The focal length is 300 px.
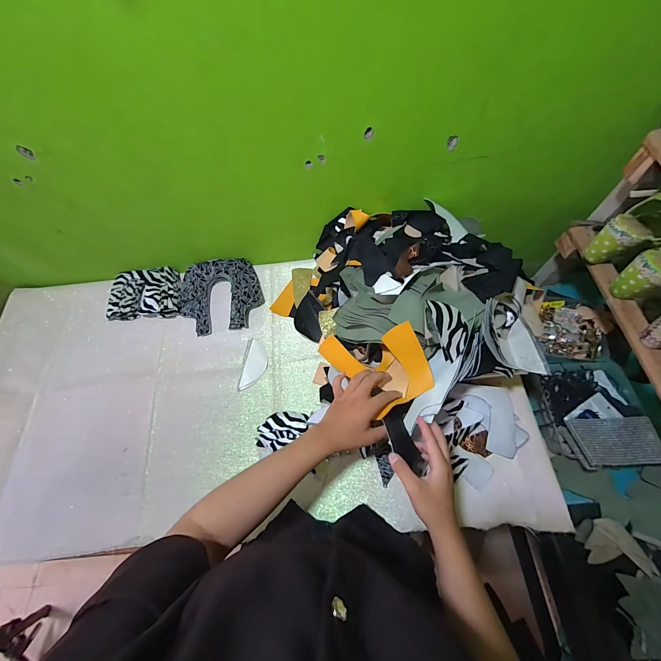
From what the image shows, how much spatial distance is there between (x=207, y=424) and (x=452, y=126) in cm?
72.4

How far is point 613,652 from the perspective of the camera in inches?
21.08

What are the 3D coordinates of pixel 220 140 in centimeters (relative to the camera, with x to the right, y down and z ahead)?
(-19.1, -32.9, 52.2)

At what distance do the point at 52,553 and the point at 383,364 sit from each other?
700 millimetres

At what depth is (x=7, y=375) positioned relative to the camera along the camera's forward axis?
27.20 inches

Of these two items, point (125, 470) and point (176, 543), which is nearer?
point (176, 543)

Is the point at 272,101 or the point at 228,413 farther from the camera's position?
the point at 228,413

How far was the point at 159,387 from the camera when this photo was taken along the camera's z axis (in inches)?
26.33

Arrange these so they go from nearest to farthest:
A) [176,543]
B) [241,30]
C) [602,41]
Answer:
[176,543], [241,30], [602,41]

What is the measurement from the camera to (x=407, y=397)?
499 mm

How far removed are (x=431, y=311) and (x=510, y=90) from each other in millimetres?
359

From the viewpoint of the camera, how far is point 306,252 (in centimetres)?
75.9

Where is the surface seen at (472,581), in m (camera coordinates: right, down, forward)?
(0.168, 0.298, 0.357)

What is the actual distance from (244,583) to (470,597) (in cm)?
27.8

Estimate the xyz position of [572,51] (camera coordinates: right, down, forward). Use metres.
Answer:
(0.346, -0.400, 0.430)

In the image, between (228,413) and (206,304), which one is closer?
(228,413)

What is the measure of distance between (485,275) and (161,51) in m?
0.583

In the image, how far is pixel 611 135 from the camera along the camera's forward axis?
0.543 metres

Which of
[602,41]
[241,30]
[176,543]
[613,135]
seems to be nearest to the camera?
[176,543]

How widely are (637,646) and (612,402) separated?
42.5 centimetres

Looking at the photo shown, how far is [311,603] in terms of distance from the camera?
22.9 cm

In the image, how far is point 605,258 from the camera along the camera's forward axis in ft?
1.868

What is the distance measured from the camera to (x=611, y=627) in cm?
54.8
